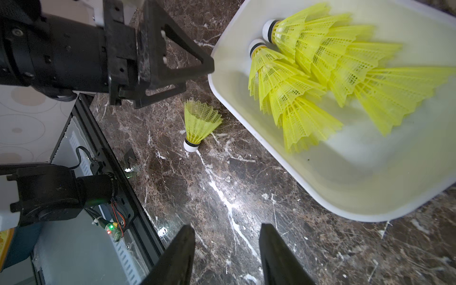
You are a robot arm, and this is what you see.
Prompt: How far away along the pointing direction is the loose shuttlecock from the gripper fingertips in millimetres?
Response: approximately 190 millimeters

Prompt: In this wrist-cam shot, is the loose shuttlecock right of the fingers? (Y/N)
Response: N

